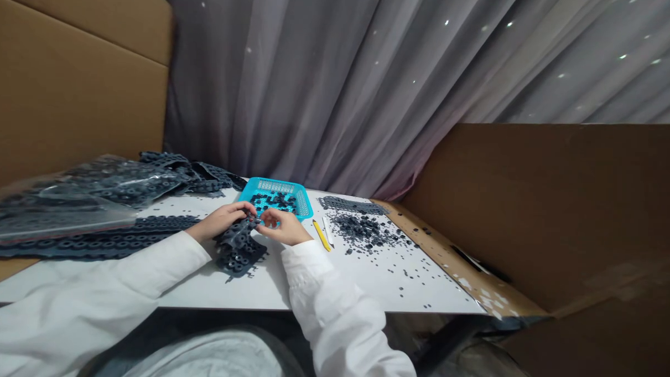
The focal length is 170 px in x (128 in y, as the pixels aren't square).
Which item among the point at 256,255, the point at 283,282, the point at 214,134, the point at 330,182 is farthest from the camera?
the point at 330,182

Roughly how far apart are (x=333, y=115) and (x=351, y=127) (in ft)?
0.34

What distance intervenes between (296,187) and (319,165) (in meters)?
0.16

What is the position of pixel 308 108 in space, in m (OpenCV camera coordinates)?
(-0.095, -0.375, 0.585)

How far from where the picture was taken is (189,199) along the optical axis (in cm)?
44.3

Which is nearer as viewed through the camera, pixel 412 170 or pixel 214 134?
pixel 214 134

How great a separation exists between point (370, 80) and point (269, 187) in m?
0.62

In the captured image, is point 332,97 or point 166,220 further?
point 332,97

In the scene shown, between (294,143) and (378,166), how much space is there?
16.23 inches

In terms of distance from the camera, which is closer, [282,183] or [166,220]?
[166,220]

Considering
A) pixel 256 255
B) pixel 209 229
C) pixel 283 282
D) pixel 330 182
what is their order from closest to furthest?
pixel 209 229
pixel 283 282
pixel 256 255
pixel 330 182

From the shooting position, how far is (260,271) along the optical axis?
31.5cm

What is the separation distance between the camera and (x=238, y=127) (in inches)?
22.38

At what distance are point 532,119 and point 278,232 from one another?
1.10 meters

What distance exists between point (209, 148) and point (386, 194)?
2.808 feet

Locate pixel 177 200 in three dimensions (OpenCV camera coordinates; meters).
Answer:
(-0.439, 0.044, 0.422)

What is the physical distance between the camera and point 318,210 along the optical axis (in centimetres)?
63.2

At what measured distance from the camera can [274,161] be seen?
714 mm

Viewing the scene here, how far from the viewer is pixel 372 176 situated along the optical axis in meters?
0.87

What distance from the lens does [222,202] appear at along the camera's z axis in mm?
489

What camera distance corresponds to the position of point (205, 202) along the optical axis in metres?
0.46

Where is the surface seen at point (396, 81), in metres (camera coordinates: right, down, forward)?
(0.212, -0.503, 0.633)

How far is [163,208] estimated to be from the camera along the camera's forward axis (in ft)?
1.23
